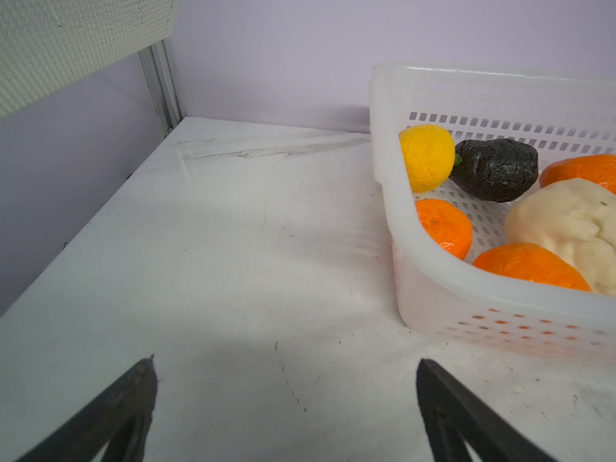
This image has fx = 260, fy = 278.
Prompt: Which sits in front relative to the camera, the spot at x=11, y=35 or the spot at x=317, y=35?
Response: The spot at x=11, y=35

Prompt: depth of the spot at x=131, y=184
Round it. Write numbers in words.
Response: Twenty-nine centimetres

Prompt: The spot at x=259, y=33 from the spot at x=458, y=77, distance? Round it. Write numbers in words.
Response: Twenty-six centimetres

